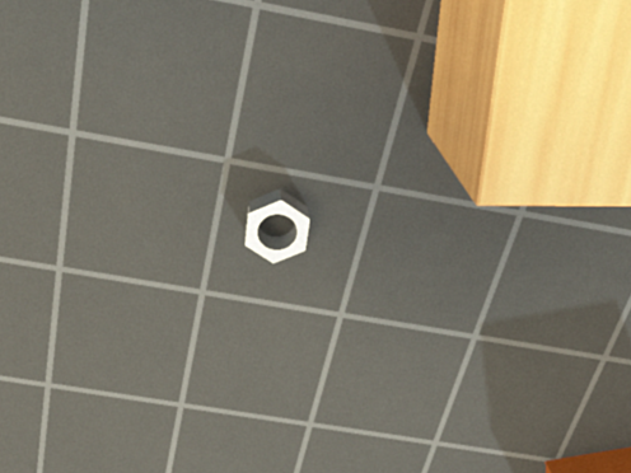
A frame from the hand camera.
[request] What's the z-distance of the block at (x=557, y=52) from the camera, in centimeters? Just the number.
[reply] 14
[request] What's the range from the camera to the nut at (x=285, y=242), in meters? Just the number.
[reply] 0.21
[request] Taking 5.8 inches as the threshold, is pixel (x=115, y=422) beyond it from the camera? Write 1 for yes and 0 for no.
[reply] 1
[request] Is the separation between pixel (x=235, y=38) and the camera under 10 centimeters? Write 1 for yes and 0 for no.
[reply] 0
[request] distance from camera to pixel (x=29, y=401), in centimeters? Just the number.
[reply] 23
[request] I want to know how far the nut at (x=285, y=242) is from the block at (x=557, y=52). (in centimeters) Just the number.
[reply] 9
